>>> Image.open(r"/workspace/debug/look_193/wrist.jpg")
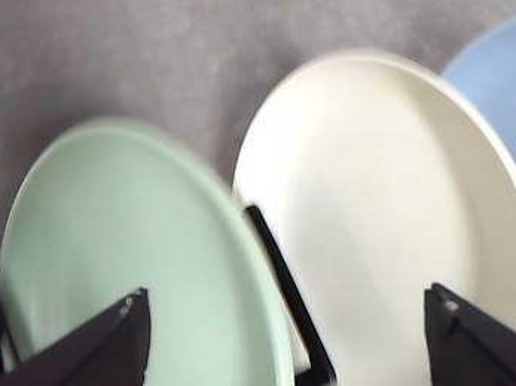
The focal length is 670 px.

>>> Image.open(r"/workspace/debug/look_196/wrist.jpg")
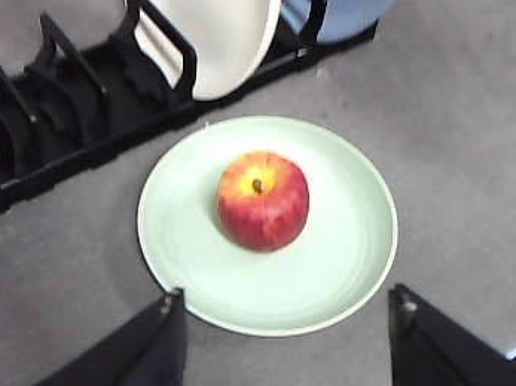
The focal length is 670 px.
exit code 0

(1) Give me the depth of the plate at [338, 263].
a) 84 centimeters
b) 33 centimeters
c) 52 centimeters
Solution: c
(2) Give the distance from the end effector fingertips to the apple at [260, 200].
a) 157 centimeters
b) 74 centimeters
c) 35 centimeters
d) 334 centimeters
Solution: c
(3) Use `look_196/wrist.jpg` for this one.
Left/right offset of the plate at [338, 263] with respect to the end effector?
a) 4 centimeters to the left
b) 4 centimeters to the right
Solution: b
